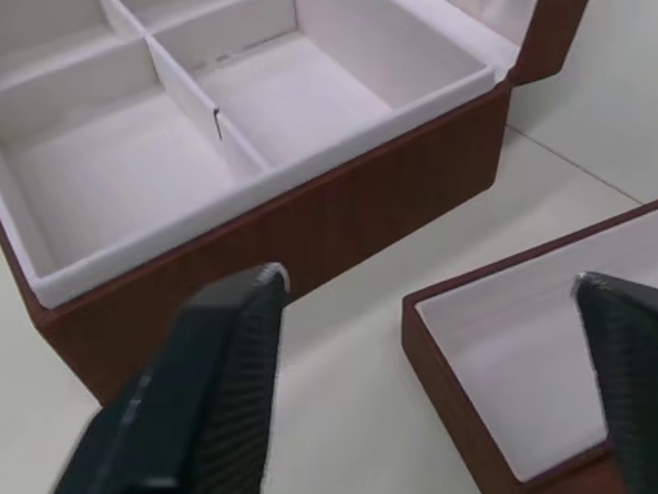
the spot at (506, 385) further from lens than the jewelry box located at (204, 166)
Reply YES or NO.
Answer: NO
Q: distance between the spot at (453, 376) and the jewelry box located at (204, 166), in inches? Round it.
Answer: 6 in
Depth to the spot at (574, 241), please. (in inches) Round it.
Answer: 8 in
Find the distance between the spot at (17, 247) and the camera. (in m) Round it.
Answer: 0.17 m
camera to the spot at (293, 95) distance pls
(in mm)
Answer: 284 mm
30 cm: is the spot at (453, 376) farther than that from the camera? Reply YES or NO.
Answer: NO
